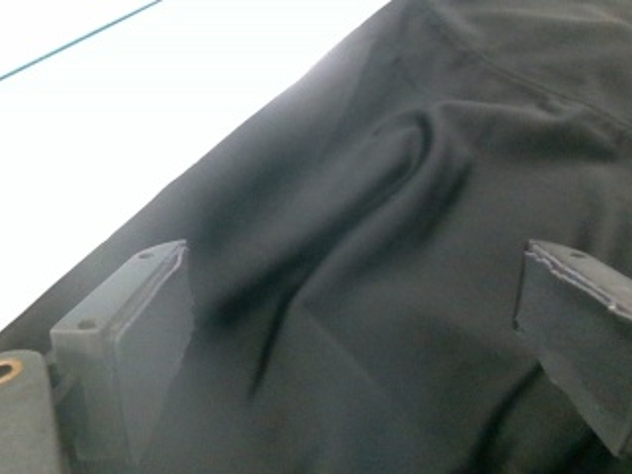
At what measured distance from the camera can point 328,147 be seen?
0.18 m

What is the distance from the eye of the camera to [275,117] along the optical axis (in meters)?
0.20

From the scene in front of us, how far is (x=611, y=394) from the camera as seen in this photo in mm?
71

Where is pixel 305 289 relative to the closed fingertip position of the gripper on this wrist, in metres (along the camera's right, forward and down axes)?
(-0.013, 0.028, 0.009)

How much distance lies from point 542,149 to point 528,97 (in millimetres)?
33

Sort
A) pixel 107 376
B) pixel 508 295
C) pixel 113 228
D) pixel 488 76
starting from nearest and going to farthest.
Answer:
pixel 107 376, pixel 508 295, pixel 113 228, pixel 488 76

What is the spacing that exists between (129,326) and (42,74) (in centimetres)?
22.8

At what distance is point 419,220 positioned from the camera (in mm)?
156

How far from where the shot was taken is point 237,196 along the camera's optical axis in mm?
172

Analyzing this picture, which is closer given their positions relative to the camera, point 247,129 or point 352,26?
point 247,129

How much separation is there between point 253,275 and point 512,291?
8.4 cm

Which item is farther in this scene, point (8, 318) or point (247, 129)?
point (247, 129)

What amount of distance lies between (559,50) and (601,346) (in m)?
0.19

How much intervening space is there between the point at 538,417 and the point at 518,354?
0.01 m

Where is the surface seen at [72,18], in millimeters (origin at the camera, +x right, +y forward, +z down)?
(-152, 266, -136)

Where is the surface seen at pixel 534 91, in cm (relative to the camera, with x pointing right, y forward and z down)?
(9.8, 19.1, -6.5)

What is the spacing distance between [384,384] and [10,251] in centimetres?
14.7

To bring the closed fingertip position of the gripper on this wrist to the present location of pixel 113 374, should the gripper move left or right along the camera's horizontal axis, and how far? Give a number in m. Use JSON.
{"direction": "left", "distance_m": 0.040}

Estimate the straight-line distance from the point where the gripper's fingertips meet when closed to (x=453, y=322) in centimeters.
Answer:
4.2

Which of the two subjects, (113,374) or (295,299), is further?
(295,299)

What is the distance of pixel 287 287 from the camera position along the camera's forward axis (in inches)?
5.71

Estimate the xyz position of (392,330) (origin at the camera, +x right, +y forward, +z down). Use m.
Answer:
(0.024, 0.134, 0.029)

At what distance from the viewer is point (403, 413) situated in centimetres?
12.0

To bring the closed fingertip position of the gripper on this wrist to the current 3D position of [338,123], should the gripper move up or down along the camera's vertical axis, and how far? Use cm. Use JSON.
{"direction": "up", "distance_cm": 5.9}

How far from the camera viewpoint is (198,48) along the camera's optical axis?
0.24 metres

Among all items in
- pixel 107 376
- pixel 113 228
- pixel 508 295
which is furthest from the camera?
pixel 113 228

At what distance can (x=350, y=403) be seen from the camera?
12.3cm
